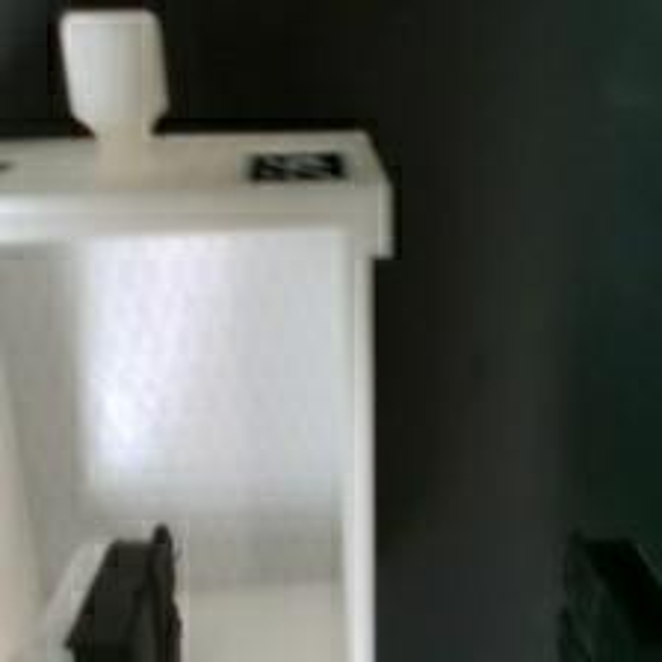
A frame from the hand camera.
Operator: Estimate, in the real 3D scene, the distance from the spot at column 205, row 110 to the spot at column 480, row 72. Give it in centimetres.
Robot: Close to 7.4 centimetres.
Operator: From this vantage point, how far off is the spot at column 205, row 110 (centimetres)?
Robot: Around 12.5 centimetres.
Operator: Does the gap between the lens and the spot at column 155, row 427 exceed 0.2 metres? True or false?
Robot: False
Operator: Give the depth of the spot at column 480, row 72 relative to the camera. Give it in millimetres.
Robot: About 126 millimetres from the camera.
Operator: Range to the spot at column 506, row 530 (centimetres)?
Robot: Depth: 15.3 centimetres.
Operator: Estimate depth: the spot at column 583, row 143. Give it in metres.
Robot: Maybe 0.130 metres.
